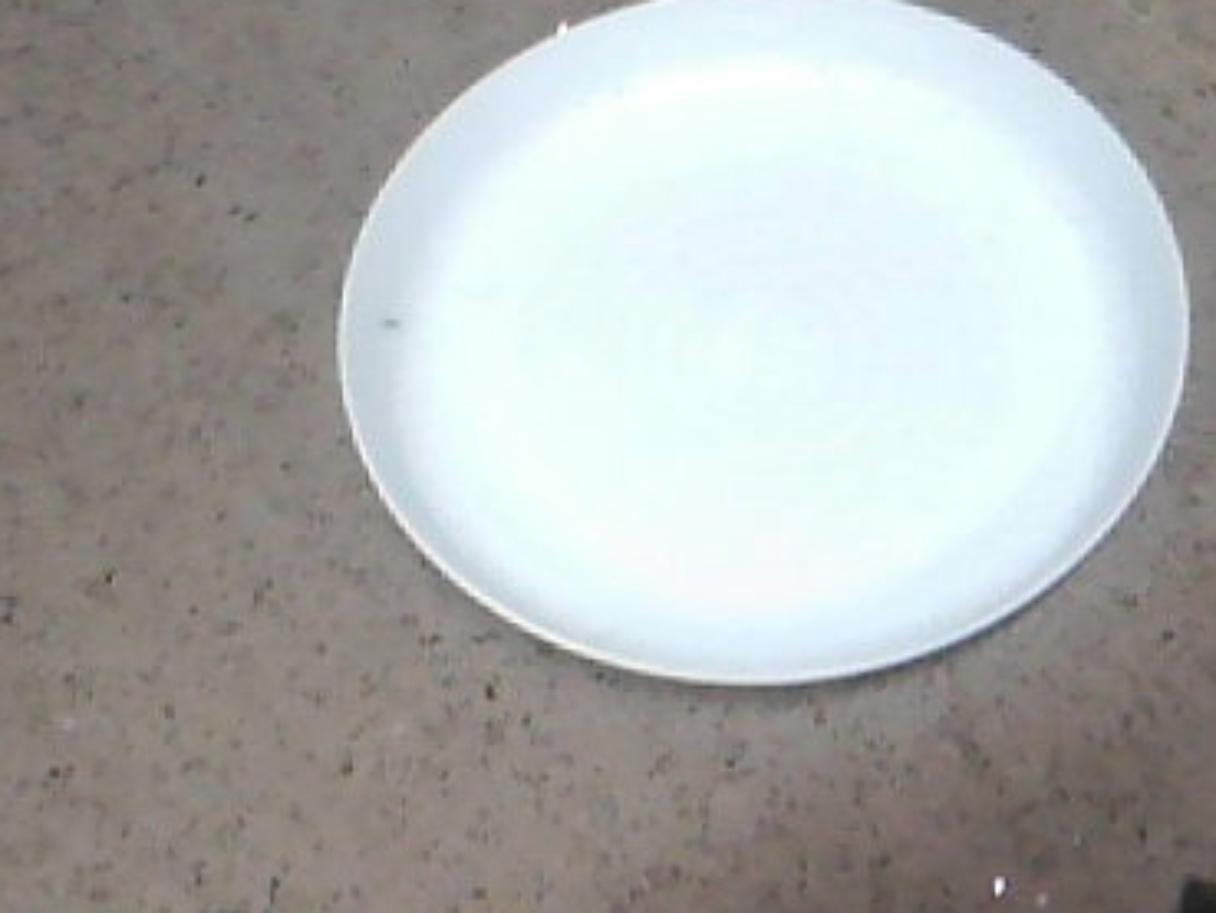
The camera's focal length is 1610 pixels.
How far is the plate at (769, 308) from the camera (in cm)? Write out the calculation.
Physical size: about 18.1 cm
Edges: (341, 336), (1184, 336)
Size in the image = 1184 - 341 = 843 px
Distance = focal length * physical size / size in the image = 1610 * 18.1 / 843 = 34.6 cm
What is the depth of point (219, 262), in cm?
38.7
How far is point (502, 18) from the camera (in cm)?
41.4
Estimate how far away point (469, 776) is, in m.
0.33
